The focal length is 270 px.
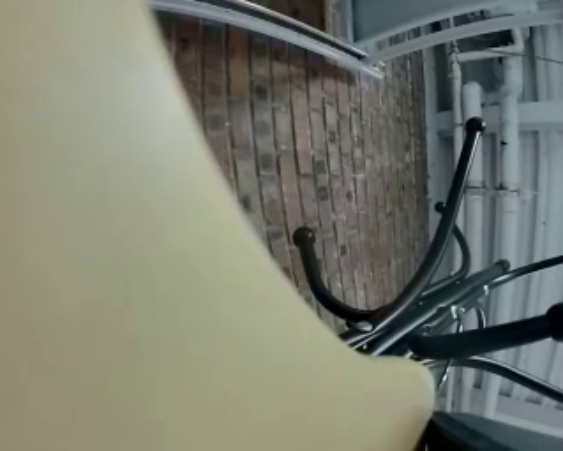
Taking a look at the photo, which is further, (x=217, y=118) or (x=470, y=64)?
(x=470, y=64)

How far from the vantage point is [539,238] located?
3.316 feet

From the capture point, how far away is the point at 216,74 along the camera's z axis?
2.054ft

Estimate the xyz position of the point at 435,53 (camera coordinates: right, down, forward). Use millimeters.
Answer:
(735, -1002, 1227)

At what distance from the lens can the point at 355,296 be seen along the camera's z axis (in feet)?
2.969

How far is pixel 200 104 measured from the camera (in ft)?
2.004

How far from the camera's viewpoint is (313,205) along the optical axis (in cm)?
79.8

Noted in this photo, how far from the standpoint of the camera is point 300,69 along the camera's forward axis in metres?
0.758

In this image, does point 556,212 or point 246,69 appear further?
point 556,212

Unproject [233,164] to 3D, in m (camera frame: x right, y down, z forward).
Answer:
(-0.112, -0.140, 0.662)

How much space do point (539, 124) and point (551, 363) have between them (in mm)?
1497

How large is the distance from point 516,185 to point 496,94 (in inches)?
21.20

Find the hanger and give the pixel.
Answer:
(498,337)

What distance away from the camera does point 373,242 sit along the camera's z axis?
3.171 feet

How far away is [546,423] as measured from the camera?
2.669 feet

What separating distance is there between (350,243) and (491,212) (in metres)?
0.828

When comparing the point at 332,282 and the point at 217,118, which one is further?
the point at 332,282

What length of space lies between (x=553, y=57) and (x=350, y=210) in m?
1.433
